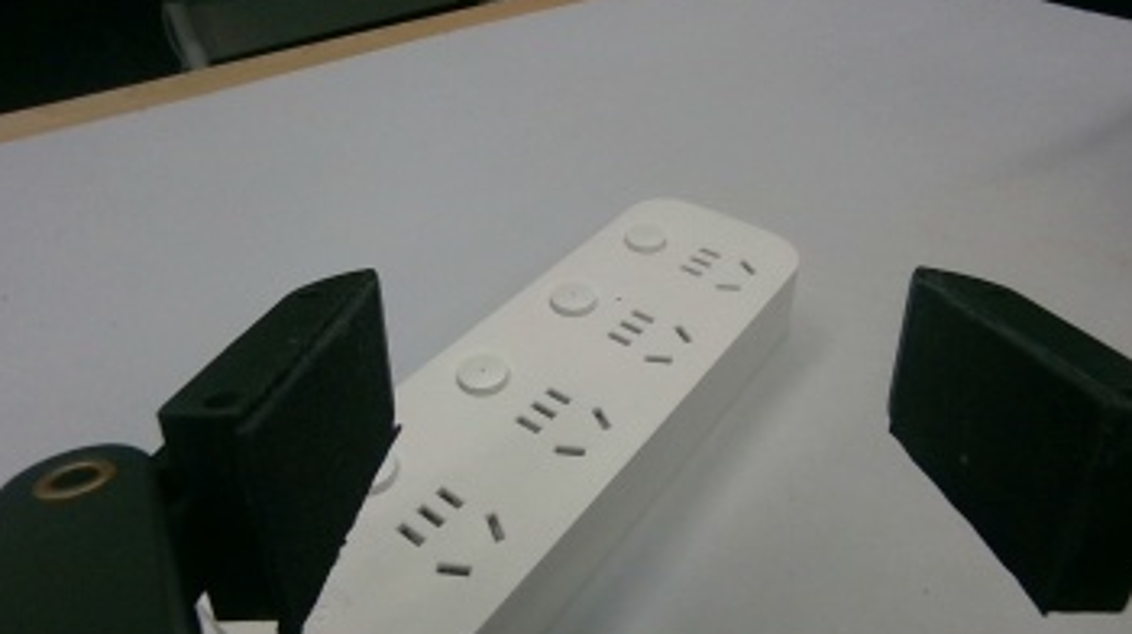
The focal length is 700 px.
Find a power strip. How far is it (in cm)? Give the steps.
Location: (557, 412)
Opposite edges: (411, 377), (613, 544)
Size in the image = √((613 - 411)² + (544 - 377)²) = 262 px
True size ≈ 7.5 cm
Depth = focal length × true size / size in the image = 700 × 7.5 / 262 = 20.0 cm
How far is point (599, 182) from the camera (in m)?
0.349
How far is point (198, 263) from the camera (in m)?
0.304
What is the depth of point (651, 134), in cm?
38.9
